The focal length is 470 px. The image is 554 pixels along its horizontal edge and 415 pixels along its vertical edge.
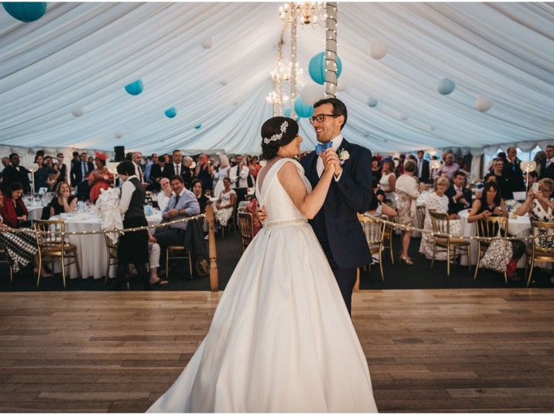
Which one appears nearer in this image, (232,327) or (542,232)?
(232,327)

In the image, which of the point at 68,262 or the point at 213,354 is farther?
the point at 68,262

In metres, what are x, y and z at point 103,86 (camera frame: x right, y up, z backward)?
(-2.64, 1.84, -6.99)

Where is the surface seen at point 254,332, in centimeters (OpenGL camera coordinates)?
(-9, -53, -196)

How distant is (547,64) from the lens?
5.57 metres

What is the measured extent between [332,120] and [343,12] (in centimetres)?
469

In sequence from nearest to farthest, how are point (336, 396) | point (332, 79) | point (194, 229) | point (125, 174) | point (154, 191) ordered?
1. point (336, 396)
2. point (332, 79)
3. point (125, 174)
4. point (194, 229)
5. point (154, 191)

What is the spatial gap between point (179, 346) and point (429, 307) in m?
2.11

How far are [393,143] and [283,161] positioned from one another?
15.6 metres

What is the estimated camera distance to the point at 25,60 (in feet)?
16.5

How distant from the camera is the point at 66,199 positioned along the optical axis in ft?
20.3

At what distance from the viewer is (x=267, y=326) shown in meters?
1.93

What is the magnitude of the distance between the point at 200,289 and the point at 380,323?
213 cm

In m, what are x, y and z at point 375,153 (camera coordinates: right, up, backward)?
(4.22, 2.32, -20.00)

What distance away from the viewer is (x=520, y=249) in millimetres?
5393

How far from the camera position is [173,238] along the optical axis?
556 cm

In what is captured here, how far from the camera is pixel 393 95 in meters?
9.66

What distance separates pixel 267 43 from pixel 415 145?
28.7 ft

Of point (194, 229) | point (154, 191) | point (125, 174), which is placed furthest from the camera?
point (154, 191)

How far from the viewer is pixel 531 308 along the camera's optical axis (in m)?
3.91

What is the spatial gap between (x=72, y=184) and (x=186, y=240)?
6.61m

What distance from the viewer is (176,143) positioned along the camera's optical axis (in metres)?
16.6

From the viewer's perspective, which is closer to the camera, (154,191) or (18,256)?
(18,256)
